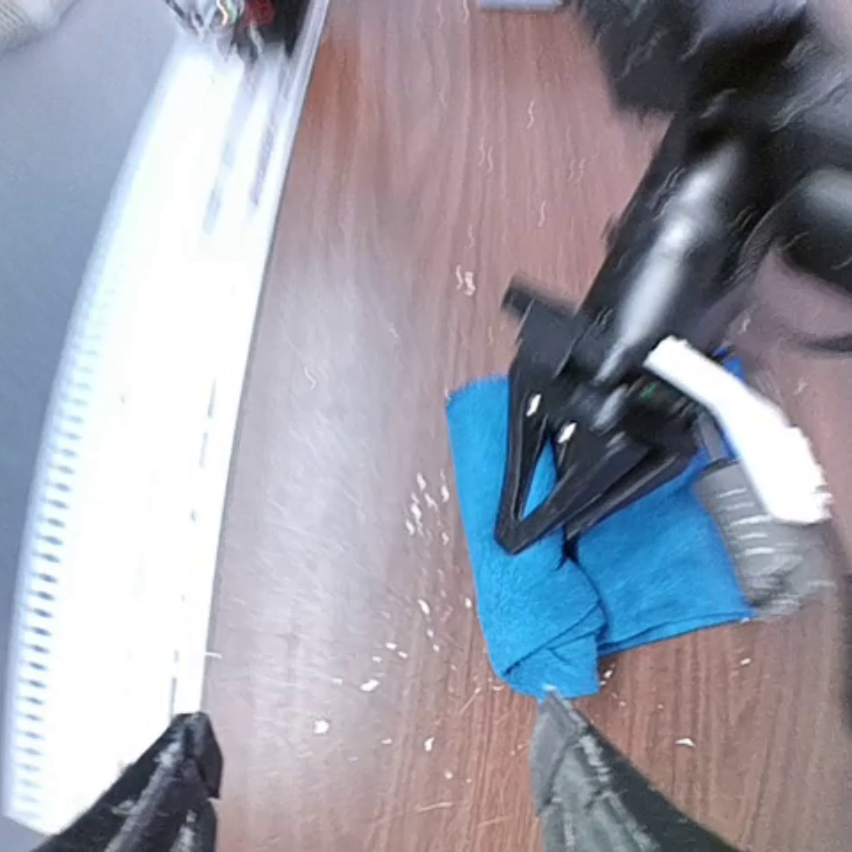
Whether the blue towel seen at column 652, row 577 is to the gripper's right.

Yes.

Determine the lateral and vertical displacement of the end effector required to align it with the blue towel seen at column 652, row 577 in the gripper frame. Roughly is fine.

13 cm to the right, 8 cm down.

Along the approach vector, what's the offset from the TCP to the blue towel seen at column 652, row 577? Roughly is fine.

14 cm.

